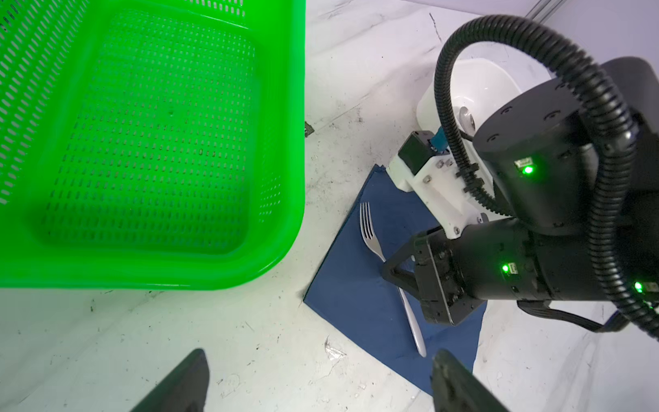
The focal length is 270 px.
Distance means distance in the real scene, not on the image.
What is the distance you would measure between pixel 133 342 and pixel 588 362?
0.54 meters

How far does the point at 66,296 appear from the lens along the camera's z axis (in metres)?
0.23

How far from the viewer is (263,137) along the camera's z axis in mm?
321

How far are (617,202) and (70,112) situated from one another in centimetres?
43.2

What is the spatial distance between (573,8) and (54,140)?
942 millimetres

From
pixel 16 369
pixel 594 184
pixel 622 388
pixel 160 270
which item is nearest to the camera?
pixel 594 184

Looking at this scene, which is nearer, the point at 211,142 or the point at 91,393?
the point at 91,393

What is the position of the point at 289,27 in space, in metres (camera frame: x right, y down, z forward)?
(-0.042, -0.174, 0.289)

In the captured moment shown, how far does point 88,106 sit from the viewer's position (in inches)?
11.27

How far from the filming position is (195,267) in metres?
0.18

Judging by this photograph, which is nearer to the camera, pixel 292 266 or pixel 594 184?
pixel 594 184

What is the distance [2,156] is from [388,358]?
0.39m

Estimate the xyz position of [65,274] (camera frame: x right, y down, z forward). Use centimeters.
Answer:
(-15.4, 3.7, 15.6)

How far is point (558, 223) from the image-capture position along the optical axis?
0.490ft

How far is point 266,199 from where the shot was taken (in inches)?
10.54

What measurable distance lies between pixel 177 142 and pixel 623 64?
1.135 feet

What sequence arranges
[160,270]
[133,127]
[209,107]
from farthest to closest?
[209,107], [133,127], [160,270]

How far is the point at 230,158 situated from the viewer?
313mm

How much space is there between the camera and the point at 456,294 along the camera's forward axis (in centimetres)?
21.7

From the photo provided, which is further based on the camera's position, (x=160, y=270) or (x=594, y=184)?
(x=160, y=270)

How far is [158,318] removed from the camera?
242 millimetres

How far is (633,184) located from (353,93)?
1.105 ft

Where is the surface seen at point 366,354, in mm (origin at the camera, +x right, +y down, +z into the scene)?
(38, 144, 286)
